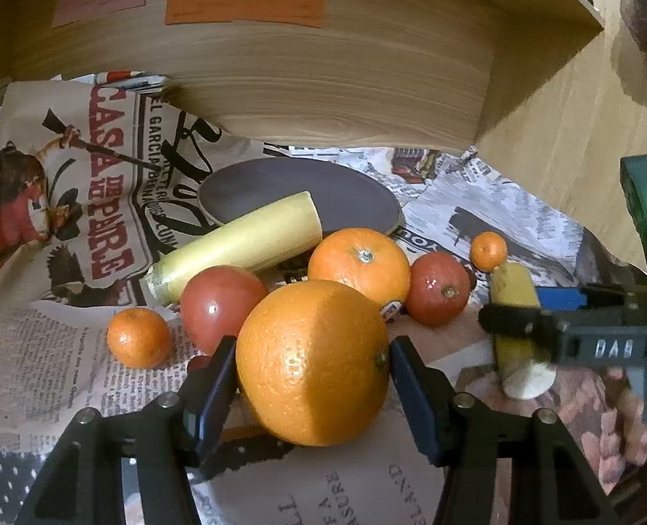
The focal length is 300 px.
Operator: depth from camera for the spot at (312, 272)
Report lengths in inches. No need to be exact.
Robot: Around 7 inches.
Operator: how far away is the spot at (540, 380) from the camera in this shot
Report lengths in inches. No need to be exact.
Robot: Around 5 inches.
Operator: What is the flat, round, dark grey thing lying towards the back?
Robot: A plate
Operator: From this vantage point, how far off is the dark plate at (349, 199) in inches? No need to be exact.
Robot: Around 12 inches.
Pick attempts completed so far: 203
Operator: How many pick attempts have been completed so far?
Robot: 203 pick attempts have been completed so far.
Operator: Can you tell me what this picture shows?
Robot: A black two-fingered gripper reaches towards various fruits, including citrus and tomato-like ones, lying with a dark plate on printed newspaper inside a wooden compartment.
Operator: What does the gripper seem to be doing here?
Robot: It seems to be picking up a large orange.
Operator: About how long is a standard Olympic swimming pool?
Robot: 50 metres
